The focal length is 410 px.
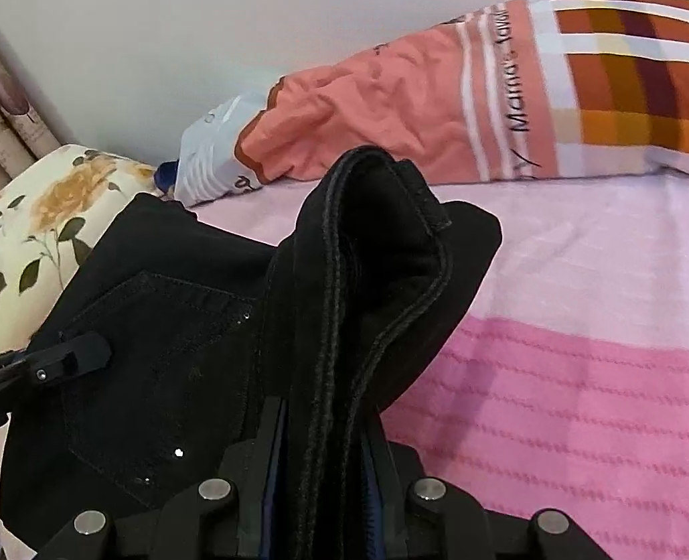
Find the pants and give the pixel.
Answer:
[360,284]

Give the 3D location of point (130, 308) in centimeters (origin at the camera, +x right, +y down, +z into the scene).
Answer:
(-11.0, 1.4, 19.1)

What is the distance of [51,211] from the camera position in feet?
1.817

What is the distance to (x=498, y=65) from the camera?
0.306 meters

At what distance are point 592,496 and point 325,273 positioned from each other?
0.182 m

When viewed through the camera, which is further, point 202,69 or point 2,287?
point 202,69

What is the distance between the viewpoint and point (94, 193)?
0.563 meters

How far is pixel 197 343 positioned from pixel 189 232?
0.070 m

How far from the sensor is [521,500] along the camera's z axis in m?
0.176

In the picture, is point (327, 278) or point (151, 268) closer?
point (327, 278)

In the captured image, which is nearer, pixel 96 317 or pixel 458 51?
pixel 96 317

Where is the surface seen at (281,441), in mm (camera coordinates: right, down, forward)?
(-15, 39, 92)

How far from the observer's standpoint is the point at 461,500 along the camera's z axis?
0.229 ft

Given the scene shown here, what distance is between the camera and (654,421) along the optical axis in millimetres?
169

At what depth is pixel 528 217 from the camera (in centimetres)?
31.0

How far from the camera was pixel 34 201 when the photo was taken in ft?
1.894

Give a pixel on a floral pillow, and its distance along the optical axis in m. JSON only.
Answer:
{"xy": [40, 226], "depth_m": 0.537}

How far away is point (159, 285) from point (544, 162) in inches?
12.22

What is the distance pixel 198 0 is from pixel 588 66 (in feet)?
1.740
